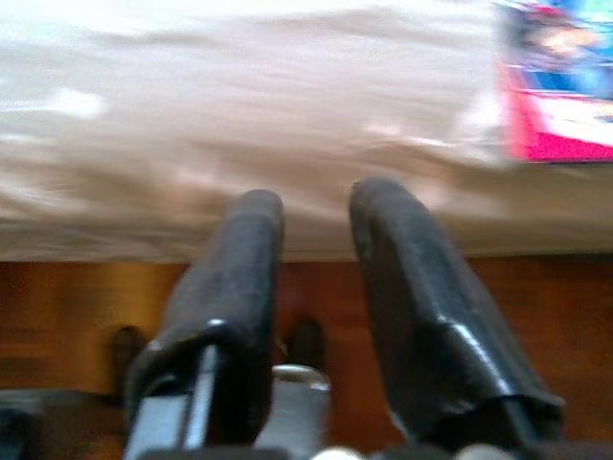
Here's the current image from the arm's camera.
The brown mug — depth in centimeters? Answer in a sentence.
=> I can't tell, because I don't see any brown mug.
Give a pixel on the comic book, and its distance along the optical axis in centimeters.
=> [560, 91], 31.4 cm
